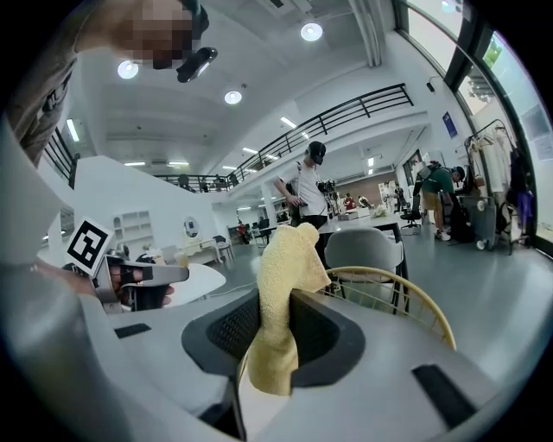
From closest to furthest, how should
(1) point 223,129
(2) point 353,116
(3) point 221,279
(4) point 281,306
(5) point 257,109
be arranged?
(4) point 281,306
(3) point 221,279
(2) point 353,116
(5) point 257,109
(1) point 223,129

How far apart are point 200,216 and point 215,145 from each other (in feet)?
12.829

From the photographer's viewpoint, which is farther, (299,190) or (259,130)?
(259,130)

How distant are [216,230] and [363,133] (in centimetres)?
493.6

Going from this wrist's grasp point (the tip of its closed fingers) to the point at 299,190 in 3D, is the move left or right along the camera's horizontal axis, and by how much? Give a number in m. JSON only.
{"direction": "right", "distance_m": 0.221}

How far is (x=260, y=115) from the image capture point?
4148 millimetres

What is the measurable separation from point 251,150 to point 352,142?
15.997 feet

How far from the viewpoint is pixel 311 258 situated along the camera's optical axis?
3.96 inches

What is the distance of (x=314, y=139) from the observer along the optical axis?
3361 millimetres

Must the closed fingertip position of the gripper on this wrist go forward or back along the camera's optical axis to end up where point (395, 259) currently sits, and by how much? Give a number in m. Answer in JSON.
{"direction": "forward", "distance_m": 0.410}

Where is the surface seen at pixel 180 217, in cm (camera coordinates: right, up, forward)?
(-262.8, 19.6, 298.6)

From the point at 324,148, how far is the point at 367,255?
1076mm

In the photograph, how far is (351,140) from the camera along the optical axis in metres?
2.634

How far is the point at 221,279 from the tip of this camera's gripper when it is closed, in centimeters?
44.2

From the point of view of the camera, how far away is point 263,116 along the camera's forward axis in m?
4.133

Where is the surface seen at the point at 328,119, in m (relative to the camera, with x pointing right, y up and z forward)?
(1.439, 3.004, 2.975)

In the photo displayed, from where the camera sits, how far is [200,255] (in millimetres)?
3143

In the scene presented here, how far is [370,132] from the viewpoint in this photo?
91.66 inches

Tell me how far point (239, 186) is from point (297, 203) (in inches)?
172.29

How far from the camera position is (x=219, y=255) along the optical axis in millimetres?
3479

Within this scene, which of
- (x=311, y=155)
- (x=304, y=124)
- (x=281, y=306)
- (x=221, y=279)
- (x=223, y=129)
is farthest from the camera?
(x=223, y=129)

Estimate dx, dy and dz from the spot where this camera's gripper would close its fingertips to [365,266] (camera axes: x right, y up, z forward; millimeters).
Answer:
(441, -155, 451)

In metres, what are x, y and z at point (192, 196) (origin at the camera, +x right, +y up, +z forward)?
(-2.569, 0.838, 3.412)

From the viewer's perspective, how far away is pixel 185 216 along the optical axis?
3.124 m

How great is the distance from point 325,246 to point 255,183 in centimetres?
423.7

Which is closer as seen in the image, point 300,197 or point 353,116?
point 300,197

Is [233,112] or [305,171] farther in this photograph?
[233,112]
